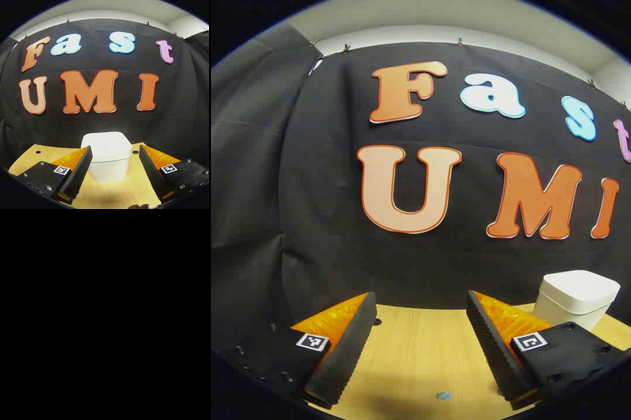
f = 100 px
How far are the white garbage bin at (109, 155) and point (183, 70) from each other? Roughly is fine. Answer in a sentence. distance from the white garbage bin at (109, 155) to point (183, 70) is roughly 35 in
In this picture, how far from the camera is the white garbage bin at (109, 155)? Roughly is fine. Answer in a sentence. From the lens, the white garbage bin at (109, 155) is about 10 in away.
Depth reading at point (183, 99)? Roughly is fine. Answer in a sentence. The z-distance from the camera to point (183, 99) is 22 in.
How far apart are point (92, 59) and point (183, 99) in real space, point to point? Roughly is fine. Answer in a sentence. The direct distance between point (92, 59) and point (183, 99) works out to 30 in.
